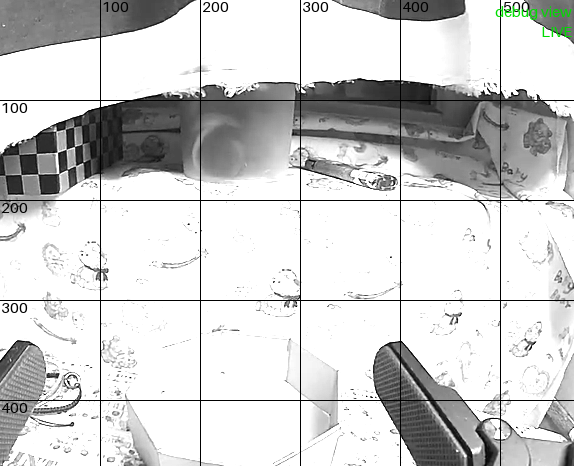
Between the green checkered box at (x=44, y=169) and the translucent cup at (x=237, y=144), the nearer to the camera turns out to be the green checkered box.
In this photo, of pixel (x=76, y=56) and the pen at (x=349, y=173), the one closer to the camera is pixel (x=76, y=56).
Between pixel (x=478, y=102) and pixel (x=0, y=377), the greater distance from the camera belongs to pixel (x=478, y=102).
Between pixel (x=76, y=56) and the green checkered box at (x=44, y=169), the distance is 73 millimetres.
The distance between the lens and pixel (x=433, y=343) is 280 millimetres.
